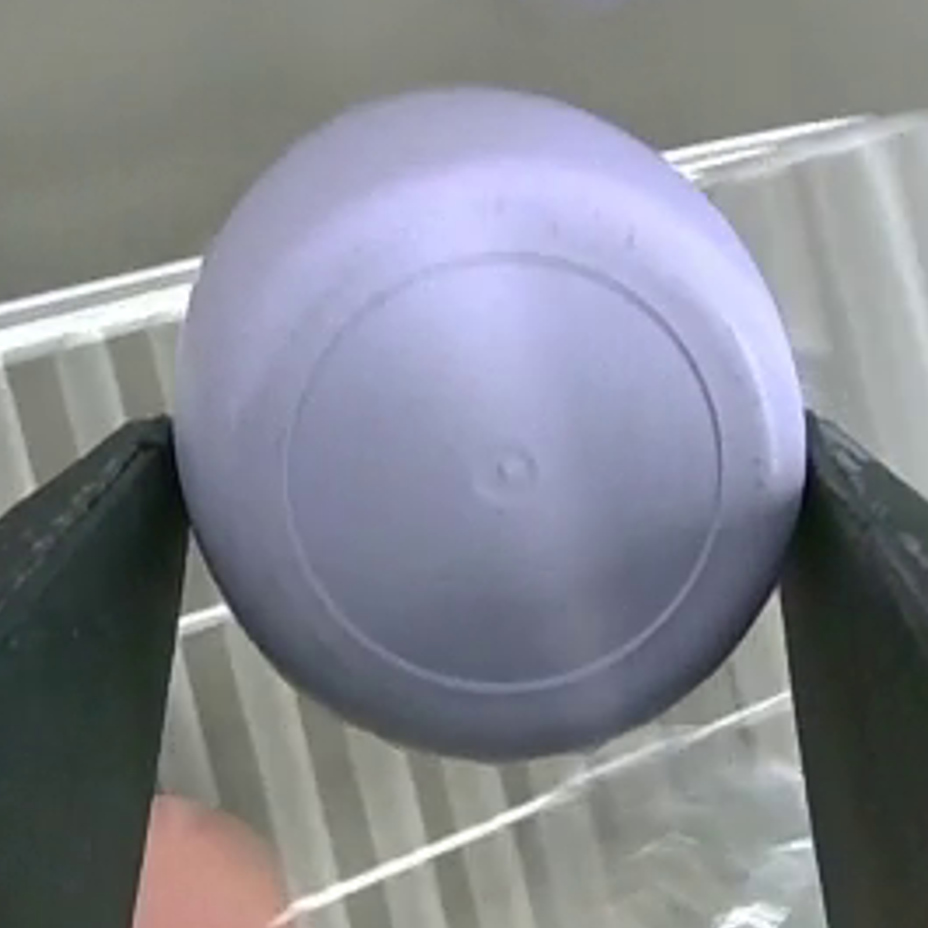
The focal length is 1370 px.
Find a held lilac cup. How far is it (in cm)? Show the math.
Pixel: (492, 453)
Edges: (389, 103), (586, 745)
Size in pixels = √((586 − 389)² + (745 − 103)²) = 672 px
Real size ≈ 6.3 cm
Depth = focal length × real size / size in pixels = 1370 × 6.3 / 672 = 12.8 cm
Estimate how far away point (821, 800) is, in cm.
12.3
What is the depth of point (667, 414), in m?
0.12
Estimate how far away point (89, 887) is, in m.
0.11
